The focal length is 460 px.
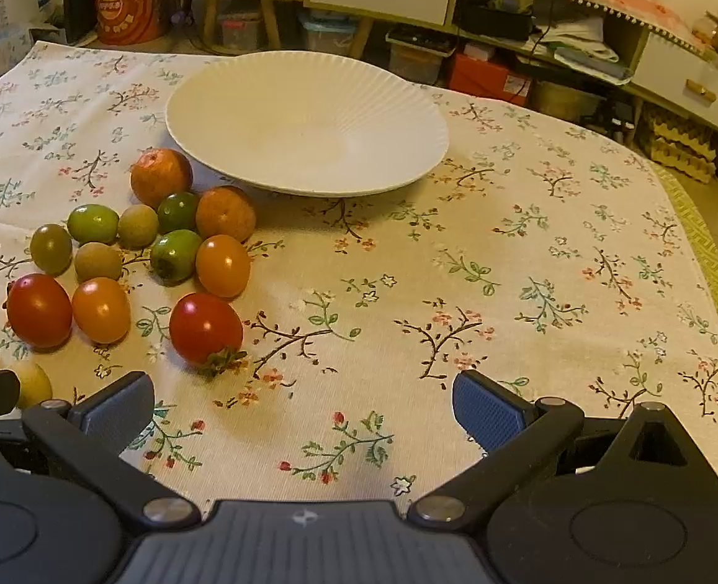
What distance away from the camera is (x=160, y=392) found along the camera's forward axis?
210 millimetres

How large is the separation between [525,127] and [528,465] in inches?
17.03

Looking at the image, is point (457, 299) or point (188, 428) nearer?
point (188, 428)

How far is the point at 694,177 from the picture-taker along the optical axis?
1171 mm

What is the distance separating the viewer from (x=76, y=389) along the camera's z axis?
0.665 ft

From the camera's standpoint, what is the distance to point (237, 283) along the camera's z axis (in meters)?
0.245

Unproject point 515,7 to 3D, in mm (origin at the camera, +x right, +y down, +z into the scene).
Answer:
(417, -701, 956)

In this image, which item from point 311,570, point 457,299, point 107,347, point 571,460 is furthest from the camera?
point 457,299

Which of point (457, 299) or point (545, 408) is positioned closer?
point (545, 408)

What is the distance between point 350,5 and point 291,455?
3.859 ft

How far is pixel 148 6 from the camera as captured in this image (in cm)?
114.3

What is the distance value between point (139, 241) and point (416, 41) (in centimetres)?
110.6

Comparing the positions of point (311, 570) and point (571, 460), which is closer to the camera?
point (311, 570)

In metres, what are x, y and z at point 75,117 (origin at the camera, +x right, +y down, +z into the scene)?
(-0.262, -0.162, 0.350)

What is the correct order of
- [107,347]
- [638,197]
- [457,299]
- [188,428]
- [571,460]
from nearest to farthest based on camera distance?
1. [571,460]
2. [188,428]
3. [107,347]
4. [457,299]
5. [638,197]

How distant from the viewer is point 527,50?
103.3cm

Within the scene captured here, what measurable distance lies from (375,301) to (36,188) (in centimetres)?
27.0

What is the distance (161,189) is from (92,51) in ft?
1.160

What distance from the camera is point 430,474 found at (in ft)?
0.664

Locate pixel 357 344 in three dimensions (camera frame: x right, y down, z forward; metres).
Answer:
(0.000, 0.028, 0.245)

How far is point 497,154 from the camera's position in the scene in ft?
1.272

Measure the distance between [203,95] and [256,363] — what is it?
0.228 meters

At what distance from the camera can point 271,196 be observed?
12.15 inches
